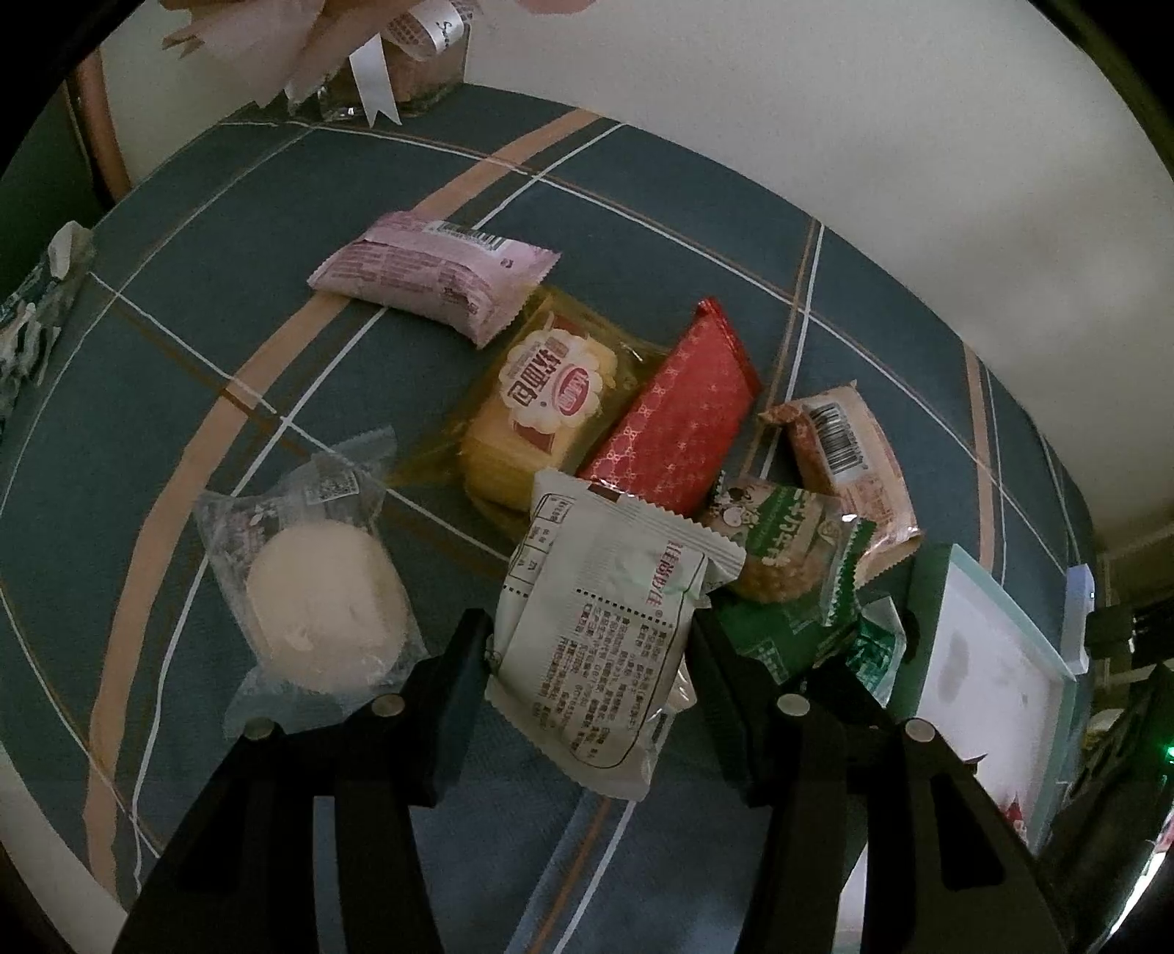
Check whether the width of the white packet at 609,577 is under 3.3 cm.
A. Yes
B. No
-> B
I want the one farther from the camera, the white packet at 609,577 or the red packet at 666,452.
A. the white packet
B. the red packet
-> B
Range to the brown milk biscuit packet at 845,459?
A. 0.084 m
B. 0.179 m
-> B
